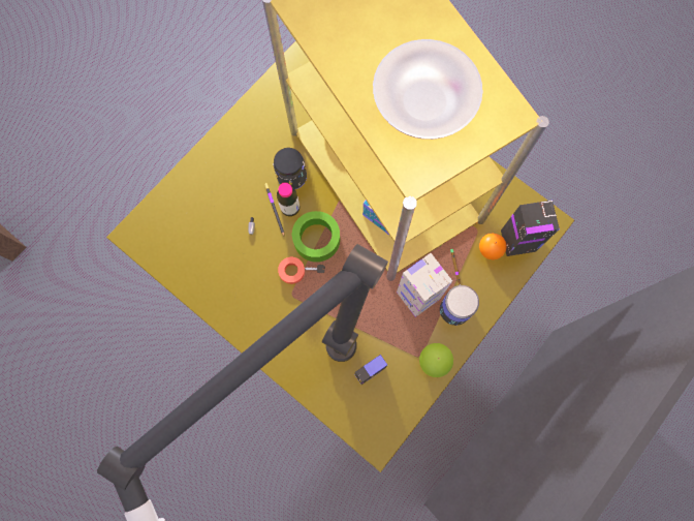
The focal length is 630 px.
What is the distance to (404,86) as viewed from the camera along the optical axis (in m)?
1.048

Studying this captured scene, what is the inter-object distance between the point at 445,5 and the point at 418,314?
2.258ft

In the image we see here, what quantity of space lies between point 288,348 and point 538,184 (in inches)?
56.83

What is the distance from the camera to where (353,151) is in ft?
4.270

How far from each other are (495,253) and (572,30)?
5.384 ft

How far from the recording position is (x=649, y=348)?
1.243 meters

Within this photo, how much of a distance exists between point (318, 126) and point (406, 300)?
0.439 metres

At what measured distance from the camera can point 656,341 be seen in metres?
1.235

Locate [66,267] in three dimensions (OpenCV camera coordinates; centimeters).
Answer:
(-105.8, 2.5, 242.2)

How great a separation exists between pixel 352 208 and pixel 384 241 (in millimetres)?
113

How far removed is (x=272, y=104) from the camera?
1626mm

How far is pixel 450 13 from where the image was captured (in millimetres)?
1087

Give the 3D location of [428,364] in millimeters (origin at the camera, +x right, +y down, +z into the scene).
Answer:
(179, 229, 1396)

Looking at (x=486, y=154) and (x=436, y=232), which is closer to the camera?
(x=486, y=154)

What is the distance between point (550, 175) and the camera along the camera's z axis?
8.192 ft

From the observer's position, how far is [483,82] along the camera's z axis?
1.054 metres

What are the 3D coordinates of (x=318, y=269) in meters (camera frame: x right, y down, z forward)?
(-0.067, 0.021, 1.511)

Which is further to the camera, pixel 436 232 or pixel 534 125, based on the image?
pixel 436 232

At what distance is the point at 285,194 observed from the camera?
1.434 m

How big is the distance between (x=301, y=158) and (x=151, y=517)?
0.812m
